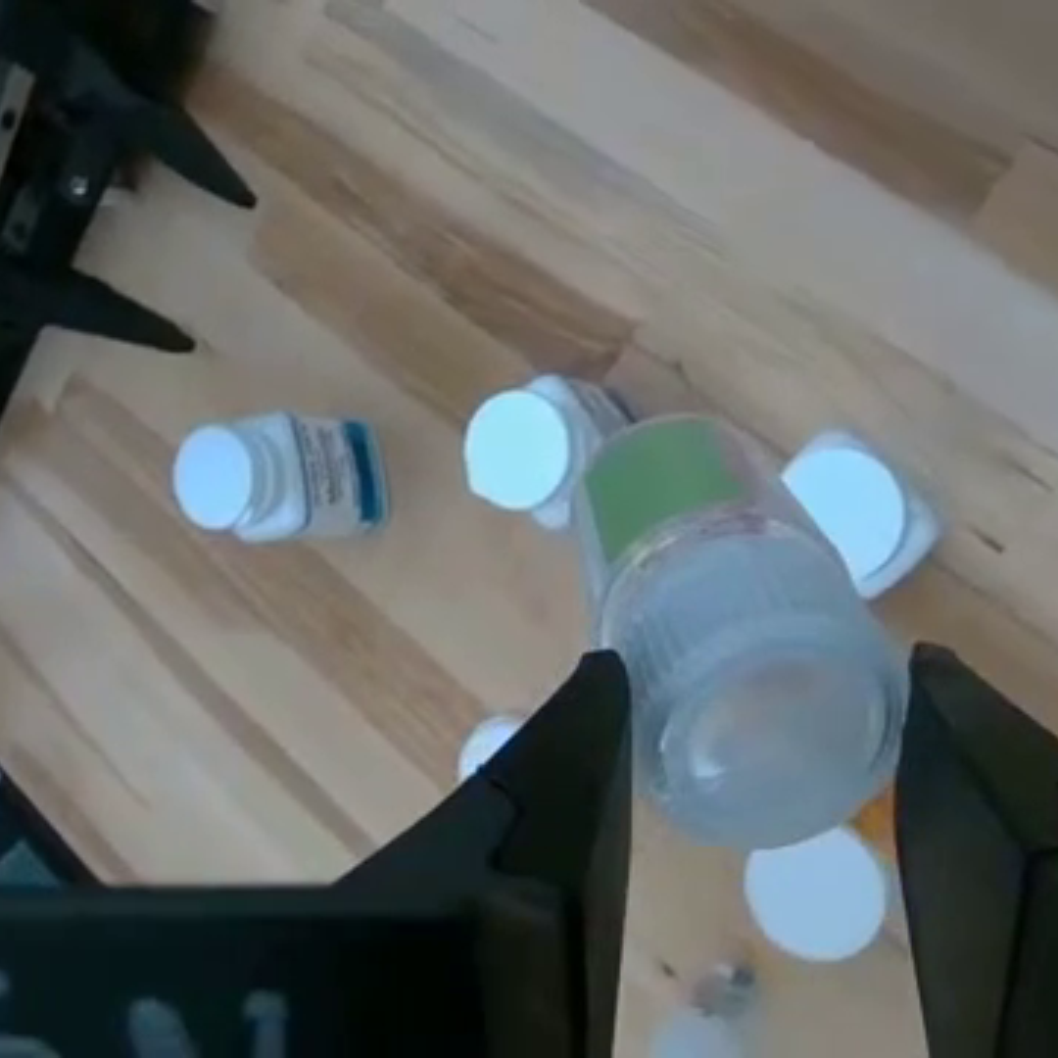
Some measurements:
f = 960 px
Making a two-panel strip of the round white cap at (518, 442) and the white bottle at (277, 471) arranged as they are in the photo, which panel goes on the left, the round white cap at (518, 442) or the white bottle at (277, 471)?
Answer: The white bottle.
Suppose the white bottle at (277, 471) slid a tiny bit right within the picture. Would its on-screen distance from the round white cap at (518, 442) grow?
Answer: No.
